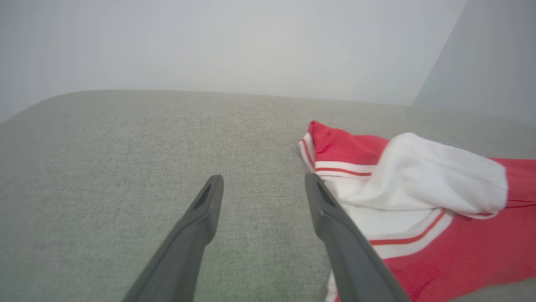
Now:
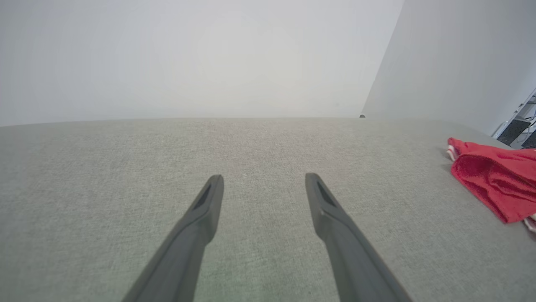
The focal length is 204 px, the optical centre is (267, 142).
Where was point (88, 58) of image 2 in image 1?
[164, 36]
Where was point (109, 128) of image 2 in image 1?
[188, 95]
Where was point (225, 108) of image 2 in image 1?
[276, 89]
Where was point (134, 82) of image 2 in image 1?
[200, 60]
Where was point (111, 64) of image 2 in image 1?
[183, 43]
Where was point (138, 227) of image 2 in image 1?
[228, 167]
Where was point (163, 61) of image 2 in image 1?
[227, 41]
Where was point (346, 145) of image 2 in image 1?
[400, 127]
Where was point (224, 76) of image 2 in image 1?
[279, 59]
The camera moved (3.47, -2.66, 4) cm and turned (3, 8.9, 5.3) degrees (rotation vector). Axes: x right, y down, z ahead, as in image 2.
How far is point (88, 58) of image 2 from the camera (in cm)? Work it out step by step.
Same point in image 1: (164, 36)
Lens distortion: too large to triangulate
Depth ≈ 41.0 cm
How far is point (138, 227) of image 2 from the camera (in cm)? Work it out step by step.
Same point in image 1: (228, 167)
Lens distortion: small
Corrected for the turn = (228, 167) rotated by (-3, -8.9, -5.3) degrees = (197, 184)
Parallax in x = 197 - 138 = 59 px
Pixels from centre = 197 - 267 = -70 px
Depth = (focal length · move right - pixels from centre · move ahead) / parallax = (204 · 3.47 - (-70) · 4) / 59 = (707.88 - (-280)) / 59 = 987.88 / 59 = 16.7 cm
